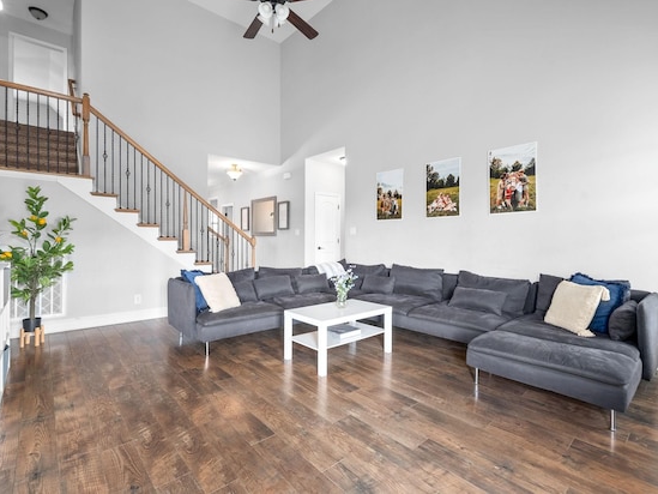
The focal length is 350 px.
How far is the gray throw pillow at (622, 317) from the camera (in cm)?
275.2
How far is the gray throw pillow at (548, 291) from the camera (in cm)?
361.5
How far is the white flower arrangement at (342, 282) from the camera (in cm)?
361.9
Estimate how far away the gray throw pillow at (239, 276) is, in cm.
443.8
